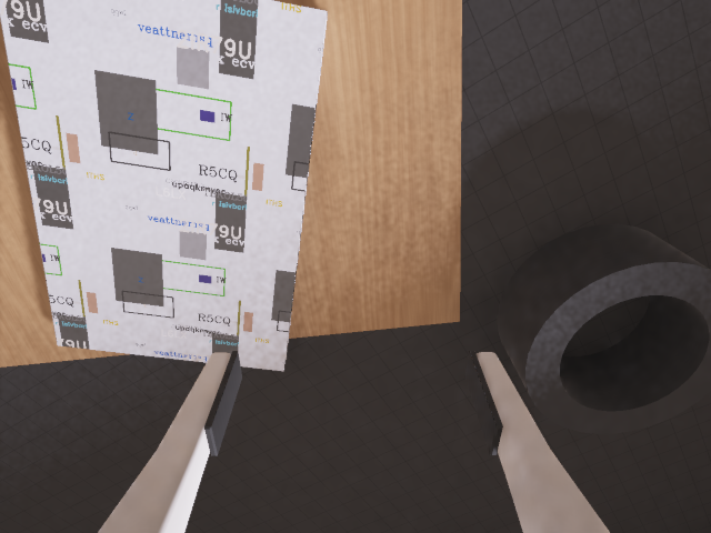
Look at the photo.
Let me know the depth of the surface at [209, 331].
(a) 257 mm
(b) 1369 mm
(c) 449 mm
(d) 784 mm
Answer: (a) 257 mm
Which is the more distant of the surface at [157, 311] and the book at [168, 168]?
(a) the surface at [157, 311]
(b) the book at [168, 168]
Answer: (a) the surface at [157, 311]
Between the surface at [157, 311] and the surface at [389, 138], how far is it?
(a) 716 mm
(b) 340 mm
(c) 161 mm
Answer: (c) 161 mm
How far is the surface at [644, 200] from where the picture was taken?
(a) 27 mm
(b) 116 mm
(c) 240 mm
(d) 56 mm
Answer: (c) 240 mm
The surface at [498, 41] vs the surface at [343, 208]: is the first one nearer the camera?
(a) Yes
(b) No
Answer: (a) Yes
Which is the closer of the two, the surface at [389, 138] or the surface at [448, 404]?
(a) the surface at [448, 404]
(b) the surface at [389, 138]
Answer: (b) the surface at [389, 138]
